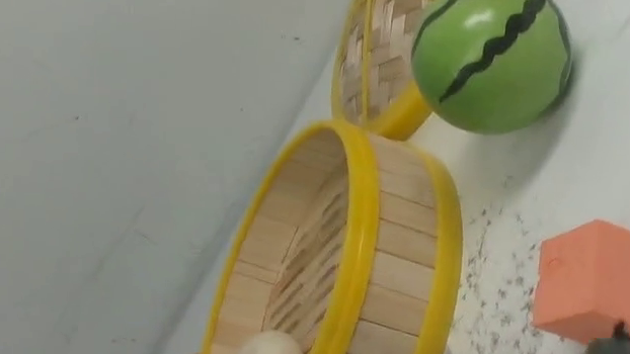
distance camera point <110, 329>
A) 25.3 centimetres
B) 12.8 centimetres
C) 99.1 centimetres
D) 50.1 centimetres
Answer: C)
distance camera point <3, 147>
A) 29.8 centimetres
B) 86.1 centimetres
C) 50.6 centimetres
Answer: B)
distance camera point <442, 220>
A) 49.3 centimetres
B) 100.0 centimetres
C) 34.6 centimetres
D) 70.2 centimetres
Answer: A)
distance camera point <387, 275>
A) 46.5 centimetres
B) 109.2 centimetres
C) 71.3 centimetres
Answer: A)
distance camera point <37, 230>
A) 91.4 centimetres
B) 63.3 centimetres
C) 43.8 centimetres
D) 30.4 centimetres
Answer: A)
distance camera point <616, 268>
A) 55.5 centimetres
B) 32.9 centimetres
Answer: B)
